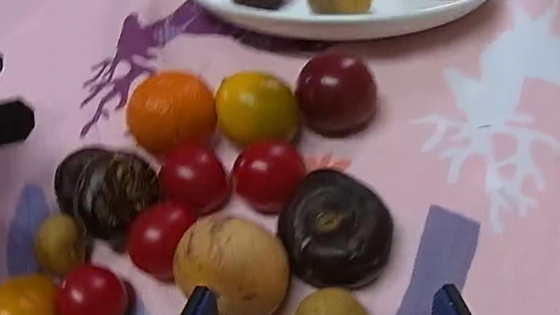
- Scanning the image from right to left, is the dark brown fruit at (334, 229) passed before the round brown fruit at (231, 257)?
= yes
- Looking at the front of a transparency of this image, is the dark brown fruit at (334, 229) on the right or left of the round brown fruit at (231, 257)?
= right
